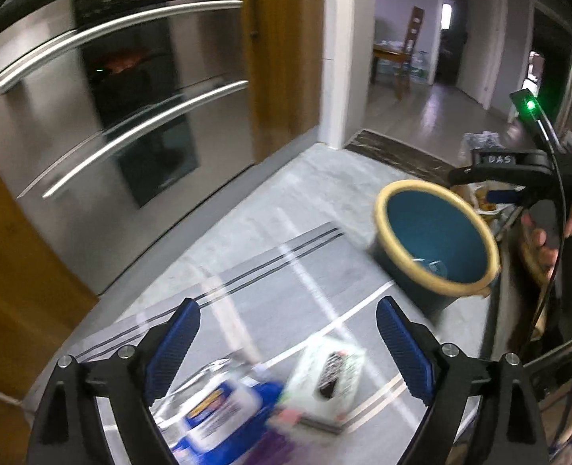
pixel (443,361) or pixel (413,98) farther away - pixel (413,98)
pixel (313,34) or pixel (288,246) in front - pixel (288,246)
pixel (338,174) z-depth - 901 millimeters
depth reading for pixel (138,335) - 279 millimeters
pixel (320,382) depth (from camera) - 221 millimeters
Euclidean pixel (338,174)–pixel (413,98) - 1628 millimeters
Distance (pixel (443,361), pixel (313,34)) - 948 millimeters
